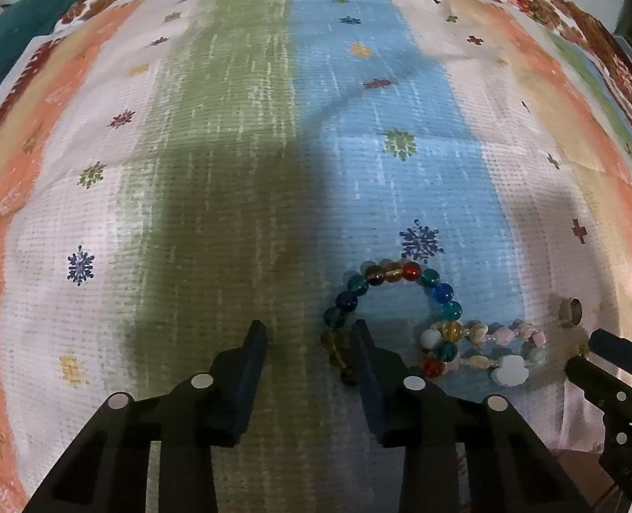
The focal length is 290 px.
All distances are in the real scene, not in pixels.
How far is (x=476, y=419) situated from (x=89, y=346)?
0.167 meters

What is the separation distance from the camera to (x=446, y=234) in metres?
0.136

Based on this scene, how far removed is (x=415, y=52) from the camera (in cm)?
18.9

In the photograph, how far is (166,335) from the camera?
0.370 ft

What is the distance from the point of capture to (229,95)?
0.528 ft

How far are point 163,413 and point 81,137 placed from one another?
0.210m

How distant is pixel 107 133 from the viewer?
0.490 feet

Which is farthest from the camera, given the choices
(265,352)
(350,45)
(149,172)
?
(350,45)

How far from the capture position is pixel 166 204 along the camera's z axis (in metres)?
0.133

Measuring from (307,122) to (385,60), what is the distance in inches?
3.93

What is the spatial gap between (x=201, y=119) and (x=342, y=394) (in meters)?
0.171

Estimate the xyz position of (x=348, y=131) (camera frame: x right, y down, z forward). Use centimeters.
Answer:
(1.9, -7.2, 15.3)

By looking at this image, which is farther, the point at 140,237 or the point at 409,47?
the point at 409,47

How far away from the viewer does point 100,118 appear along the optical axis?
155 millimetres

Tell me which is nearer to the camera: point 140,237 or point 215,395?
point 215,395

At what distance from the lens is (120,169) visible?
0.139 metres

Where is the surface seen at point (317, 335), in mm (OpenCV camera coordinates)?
(1, 34, 119)

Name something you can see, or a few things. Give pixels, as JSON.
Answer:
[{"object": "glass bead bracelet", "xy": [389, 311]}, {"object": "ring", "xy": [571, 311]}]
